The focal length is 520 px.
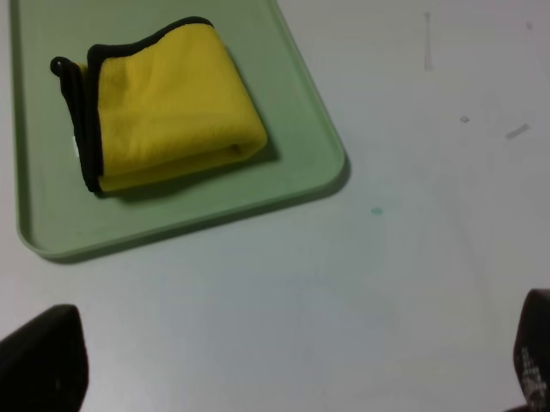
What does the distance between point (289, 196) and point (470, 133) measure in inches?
6.81

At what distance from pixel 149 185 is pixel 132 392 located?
0.321 metres

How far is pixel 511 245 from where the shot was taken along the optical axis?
398 millimetres

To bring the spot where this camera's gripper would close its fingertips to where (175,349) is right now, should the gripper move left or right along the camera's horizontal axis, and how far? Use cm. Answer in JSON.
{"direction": "left", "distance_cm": 7.4}

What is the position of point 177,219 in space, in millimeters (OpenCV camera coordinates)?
(-80, 8, 406)

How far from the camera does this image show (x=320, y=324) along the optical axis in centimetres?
36.6

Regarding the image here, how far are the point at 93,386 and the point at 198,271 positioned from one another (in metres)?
0.291

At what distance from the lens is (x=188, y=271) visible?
387 mm

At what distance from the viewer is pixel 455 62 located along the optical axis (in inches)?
19.69

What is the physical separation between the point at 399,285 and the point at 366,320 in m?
0.037

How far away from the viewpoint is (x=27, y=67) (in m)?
0.492

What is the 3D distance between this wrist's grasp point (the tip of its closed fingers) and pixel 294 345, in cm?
24.3

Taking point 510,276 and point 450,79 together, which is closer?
point 510,276

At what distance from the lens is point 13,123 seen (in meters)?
0.449

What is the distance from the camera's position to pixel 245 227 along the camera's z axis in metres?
0.406

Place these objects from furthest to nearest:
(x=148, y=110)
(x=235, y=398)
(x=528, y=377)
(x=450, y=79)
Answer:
(x=450, y=79) > (x=148, y=110) > (x=235, y=398) > (x=528, y=377)

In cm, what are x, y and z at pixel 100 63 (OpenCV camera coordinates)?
(-15.2, -12.4, 44.7)

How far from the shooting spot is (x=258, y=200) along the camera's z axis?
40.6cm

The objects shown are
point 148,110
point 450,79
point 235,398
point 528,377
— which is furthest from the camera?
point 450,79

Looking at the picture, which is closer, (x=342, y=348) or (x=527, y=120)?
(x=342, y=348)

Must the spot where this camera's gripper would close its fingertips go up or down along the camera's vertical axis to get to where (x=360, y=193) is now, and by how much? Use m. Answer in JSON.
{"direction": "up", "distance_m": 0.043}

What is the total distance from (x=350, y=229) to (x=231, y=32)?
0.245m

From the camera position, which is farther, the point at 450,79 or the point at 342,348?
the point at 450,79

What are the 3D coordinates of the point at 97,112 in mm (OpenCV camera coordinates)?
(-140, -74, 403)

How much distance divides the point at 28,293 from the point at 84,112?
14.0 cm

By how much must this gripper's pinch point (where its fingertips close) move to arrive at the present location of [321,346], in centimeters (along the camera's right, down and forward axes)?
(2.6, 6.4, 23.4)

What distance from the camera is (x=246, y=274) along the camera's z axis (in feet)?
1.266
